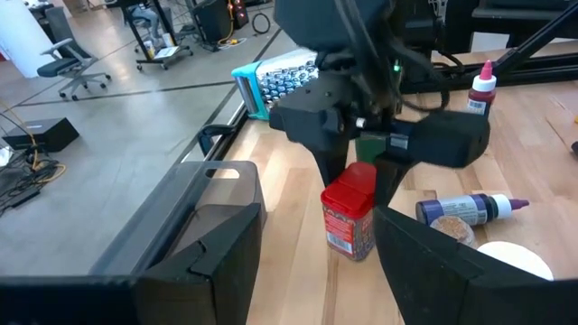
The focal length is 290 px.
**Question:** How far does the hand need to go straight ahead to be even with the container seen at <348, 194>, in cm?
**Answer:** 15.2cm

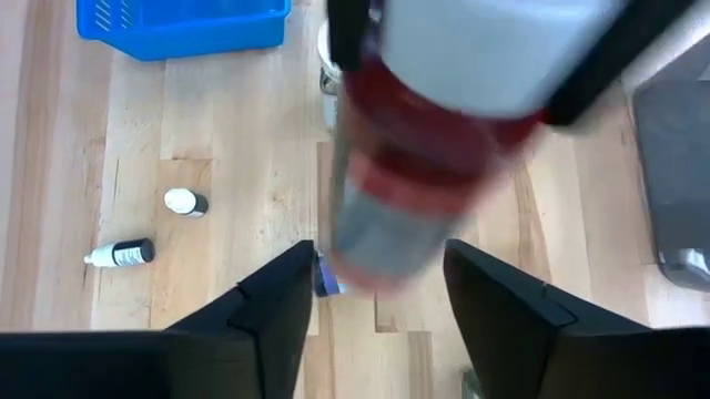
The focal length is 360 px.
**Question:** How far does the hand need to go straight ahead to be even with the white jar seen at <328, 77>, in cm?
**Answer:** 13.3cm

